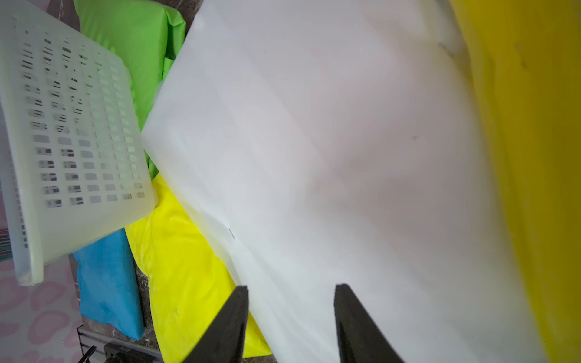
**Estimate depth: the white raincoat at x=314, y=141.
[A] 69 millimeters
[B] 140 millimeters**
[B] 140 millimeters

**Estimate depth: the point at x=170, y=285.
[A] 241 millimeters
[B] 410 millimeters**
[A] 241 millimeters

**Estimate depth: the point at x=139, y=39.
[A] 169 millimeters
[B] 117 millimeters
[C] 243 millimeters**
[C] 243 millimeters

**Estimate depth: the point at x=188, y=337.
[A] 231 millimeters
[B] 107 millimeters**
[A] 231 millimeters

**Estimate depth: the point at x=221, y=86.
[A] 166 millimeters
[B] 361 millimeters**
[A] 166 millimeters

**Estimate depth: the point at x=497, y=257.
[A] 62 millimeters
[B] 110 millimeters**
[B] 110 millimeters

